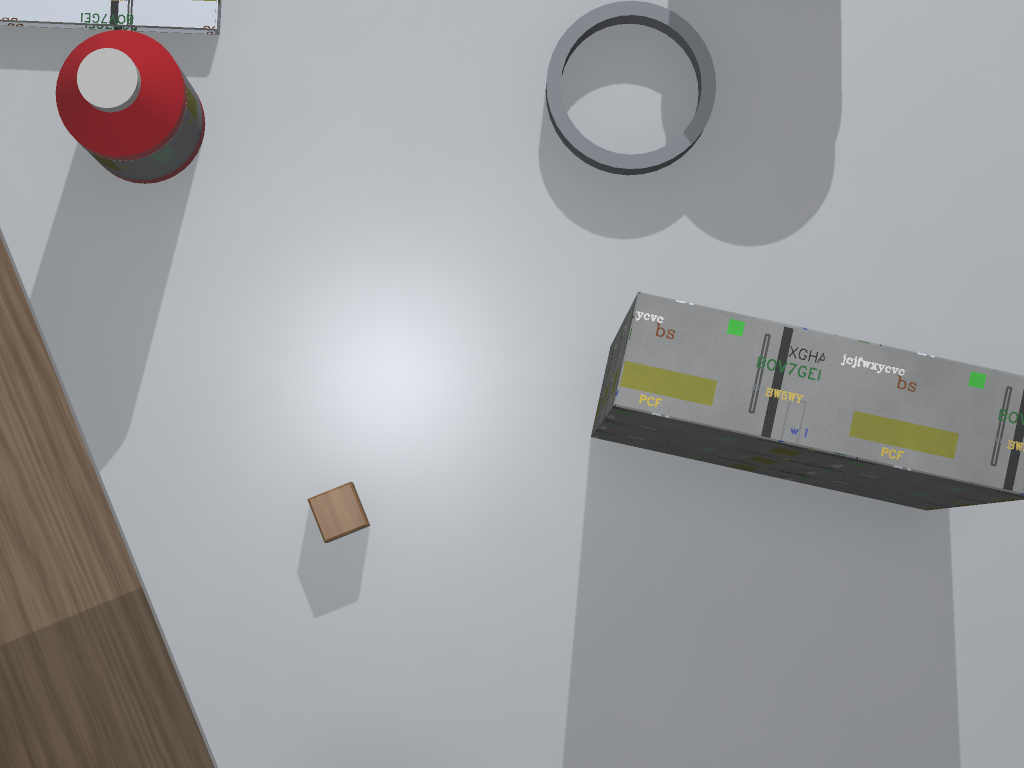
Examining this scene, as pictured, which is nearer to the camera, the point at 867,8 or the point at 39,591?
the point at 867,8

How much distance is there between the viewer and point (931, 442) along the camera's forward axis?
1166 mm

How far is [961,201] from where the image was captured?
1481mm

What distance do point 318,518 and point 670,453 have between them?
192mm

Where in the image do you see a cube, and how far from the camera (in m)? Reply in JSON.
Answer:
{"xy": [338, 512], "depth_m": 1.444}

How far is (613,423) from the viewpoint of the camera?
1.298m

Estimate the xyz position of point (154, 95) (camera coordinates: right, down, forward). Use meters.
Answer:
(-0.180, -0.145, 1.365)

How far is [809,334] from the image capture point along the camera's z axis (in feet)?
3.835

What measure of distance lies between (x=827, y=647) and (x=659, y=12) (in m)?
0.355

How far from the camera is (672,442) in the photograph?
1.350 m

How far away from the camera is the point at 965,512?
4.824ft

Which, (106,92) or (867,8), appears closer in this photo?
(106,92)

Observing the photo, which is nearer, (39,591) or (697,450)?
(697,450)

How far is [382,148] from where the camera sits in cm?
148.2

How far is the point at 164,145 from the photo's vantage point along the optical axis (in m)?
1.395

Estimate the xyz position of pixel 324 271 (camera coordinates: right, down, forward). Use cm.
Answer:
(-10.2, -6.1, 147.8)

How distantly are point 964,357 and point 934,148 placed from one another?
0.116 m

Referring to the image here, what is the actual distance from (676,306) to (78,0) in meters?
0.463
